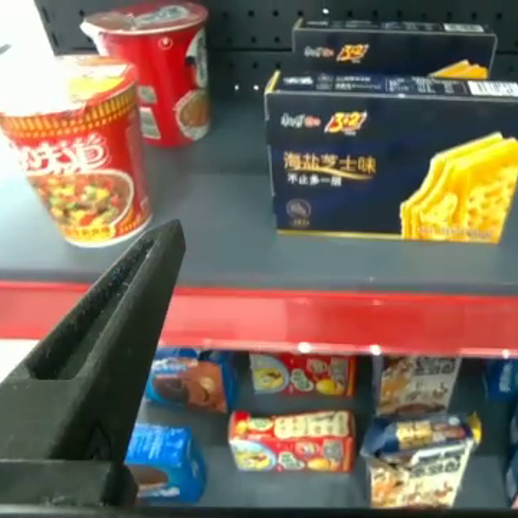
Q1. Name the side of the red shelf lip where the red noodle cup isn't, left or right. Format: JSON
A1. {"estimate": "right"}

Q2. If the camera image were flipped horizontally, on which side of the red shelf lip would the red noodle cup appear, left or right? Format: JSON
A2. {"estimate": "right"}

